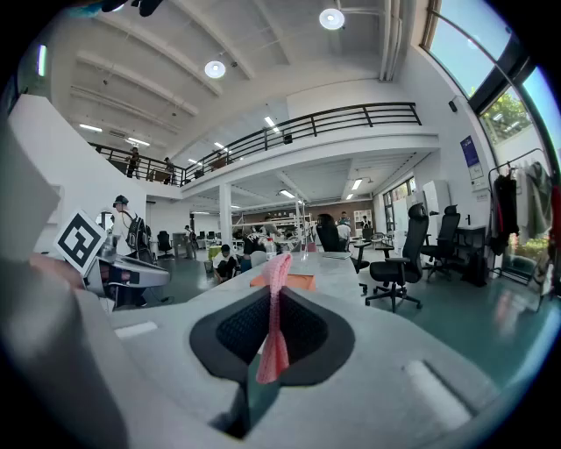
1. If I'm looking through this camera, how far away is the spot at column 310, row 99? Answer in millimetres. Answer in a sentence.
From where the picture was taken, the spot at column 310, row 99 is about 2709 millimetres away.
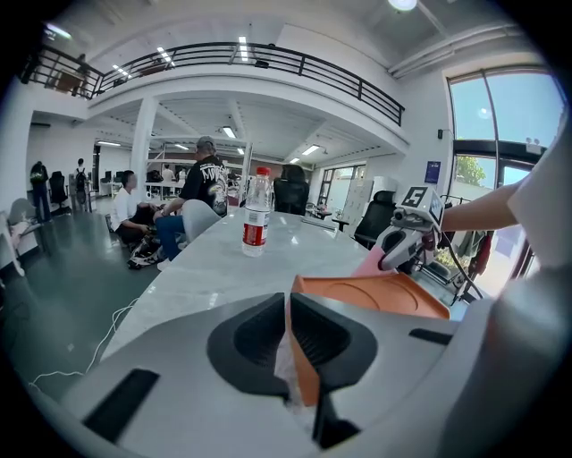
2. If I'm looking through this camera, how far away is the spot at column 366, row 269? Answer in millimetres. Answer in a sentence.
From where the picture was taken, the spot at column 366, row 269 is about 217 millimetres away.
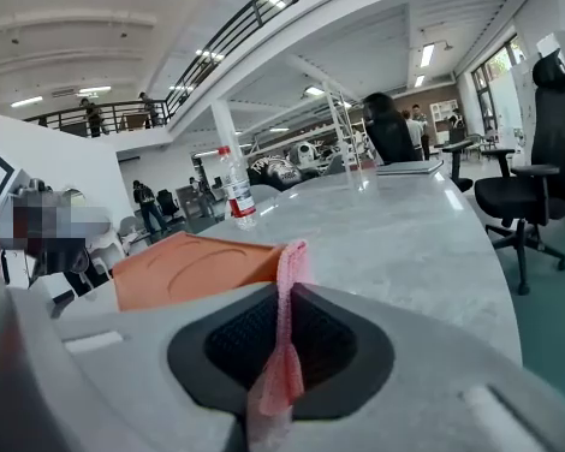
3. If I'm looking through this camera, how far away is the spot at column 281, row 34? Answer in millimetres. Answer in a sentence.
From where the picture was taken, the spot at column 281, row 34 is about 1578 millimetres away.
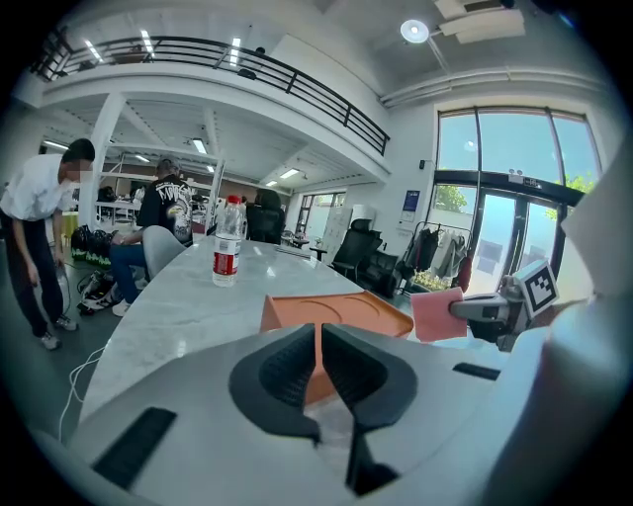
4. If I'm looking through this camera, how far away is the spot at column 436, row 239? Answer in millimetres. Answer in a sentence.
From where the picture was taken, the spot at column 436, row 239 is about 2222 millimetres away.
